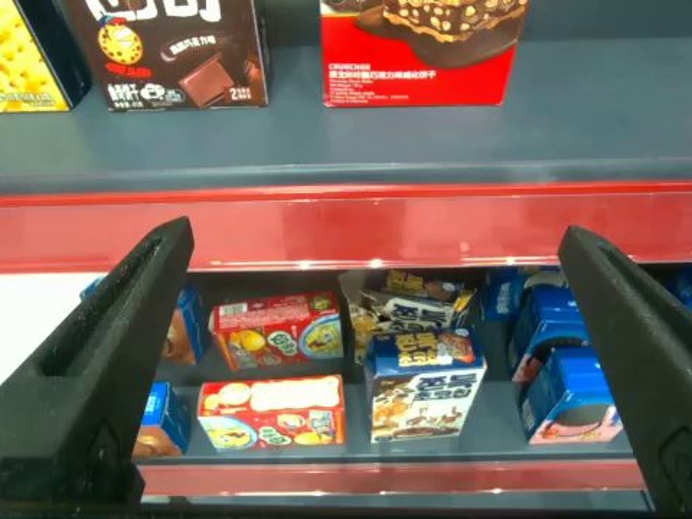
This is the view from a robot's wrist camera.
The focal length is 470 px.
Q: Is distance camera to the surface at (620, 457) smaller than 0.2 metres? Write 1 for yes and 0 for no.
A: 0
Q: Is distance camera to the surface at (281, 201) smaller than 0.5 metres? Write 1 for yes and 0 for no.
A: 1
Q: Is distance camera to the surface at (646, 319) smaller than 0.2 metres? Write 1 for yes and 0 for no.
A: 1
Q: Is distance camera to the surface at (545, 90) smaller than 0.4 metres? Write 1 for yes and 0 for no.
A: 1
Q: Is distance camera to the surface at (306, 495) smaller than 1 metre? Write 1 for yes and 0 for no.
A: 1
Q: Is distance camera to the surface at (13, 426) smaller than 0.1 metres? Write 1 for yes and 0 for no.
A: 1
